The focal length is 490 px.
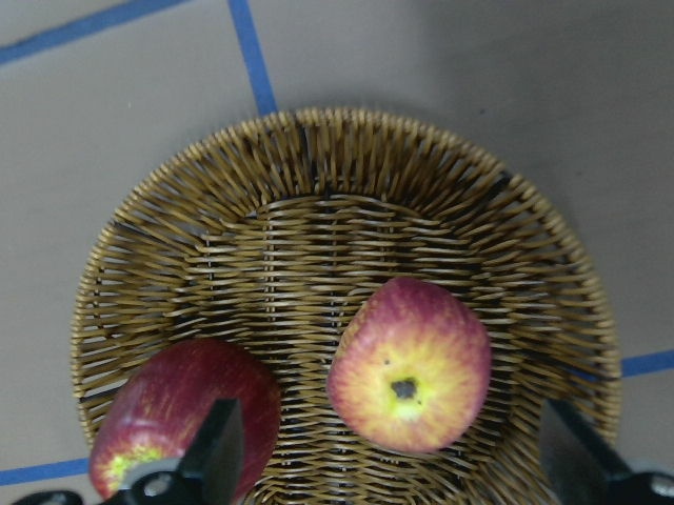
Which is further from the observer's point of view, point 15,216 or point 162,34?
point 15,216

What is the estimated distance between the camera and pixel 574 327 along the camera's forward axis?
21.3 cm

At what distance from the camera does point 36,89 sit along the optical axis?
0.807ft

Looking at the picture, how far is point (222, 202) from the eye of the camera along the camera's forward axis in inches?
9.05

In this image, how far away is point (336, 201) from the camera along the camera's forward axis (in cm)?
23.6

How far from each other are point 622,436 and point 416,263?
140mm

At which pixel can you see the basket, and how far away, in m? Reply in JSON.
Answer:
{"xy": [315, 209], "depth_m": 0.238}

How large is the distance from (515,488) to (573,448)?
5.27 inches

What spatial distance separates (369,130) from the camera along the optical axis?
7.86 inches

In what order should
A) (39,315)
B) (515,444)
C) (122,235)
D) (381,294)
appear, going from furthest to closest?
(39,315) → (515,444) → (122,235) → (381,294)

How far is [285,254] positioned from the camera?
0.240m

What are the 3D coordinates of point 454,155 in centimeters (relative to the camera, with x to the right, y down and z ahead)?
(4.5, -3.9, 19.7)

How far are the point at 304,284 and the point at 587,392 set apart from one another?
0.138m

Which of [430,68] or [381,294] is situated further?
[430,68]

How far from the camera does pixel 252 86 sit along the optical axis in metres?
0.237

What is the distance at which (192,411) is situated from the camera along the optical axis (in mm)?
185

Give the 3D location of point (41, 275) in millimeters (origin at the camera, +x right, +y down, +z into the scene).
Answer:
(-161, 13, 261)

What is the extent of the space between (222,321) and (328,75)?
0.133 m
